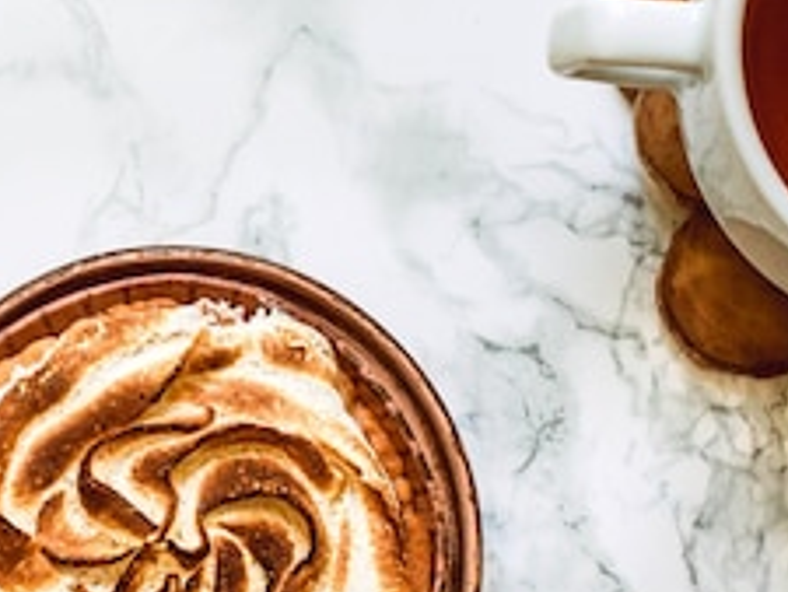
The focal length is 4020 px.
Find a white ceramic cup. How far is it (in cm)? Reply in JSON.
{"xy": [747, 162], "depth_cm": 69.6}
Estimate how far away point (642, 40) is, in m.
0.699
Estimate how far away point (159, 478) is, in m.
0.735
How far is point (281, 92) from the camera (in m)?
0.775
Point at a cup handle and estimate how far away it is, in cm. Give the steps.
Pixel: (632, 40)
Opposite edges: (551, 40), (705, 43)
Size in the image = √((705 - 551)² + (43 - 40)²) = 154 px
Physical size ≈ 2.7 cm
Distance from the camera = focal length · physical size / size in the image = 4020 · 2.7 / 154 = 70.5 cm
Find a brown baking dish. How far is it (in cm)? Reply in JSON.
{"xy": [418, 513], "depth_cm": 73.8}
